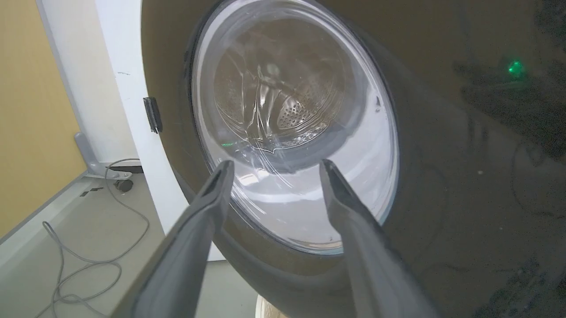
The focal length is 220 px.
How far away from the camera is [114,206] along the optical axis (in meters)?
0.859

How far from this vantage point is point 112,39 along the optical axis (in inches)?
13.44

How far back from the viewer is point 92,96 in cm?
86.5

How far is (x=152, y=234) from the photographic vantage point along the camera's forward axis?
2.410 ft

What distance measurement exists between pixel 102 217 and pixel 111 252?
0.204m

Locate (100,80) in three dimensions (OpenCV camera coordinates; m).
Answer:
(-0.717, -0.291, 0.839)

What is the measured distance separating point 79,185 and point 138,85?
872 mm

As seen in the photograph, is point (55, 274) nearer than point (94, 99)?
Yes

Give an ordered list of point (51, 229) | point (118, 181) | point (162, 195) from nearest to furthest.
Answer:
point (162, 195) < point (51, 229) < point (118, 181)

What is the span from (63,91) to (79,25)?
0.855 ft

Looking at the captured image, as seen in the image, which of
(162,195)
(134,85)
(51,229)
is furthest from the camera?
(51,229)

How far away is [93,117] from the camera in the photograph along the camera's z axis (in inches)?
35.57

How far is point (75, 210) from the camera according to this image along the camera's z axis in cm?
83.8

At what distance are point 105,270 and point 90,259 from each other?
8.1 cm

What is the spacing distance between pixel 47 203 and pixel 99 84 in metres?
0.494

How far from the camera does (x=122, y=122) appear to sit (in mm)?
929

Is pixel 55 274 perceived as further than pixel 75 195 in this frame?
No

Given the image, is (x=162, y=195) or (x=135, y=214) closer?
(x=162, y=195)

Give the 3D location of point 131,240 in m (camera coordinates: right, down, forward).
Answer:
(-0.499, 0.295, 0.714)

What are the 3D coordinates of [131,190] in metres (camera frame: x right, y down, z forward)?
(-0.658, 0.166, 0.948)

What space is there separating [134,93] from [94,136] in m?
0.798

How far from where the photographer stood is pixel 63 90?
0.811m

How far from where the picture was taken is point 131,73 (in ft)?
1.199
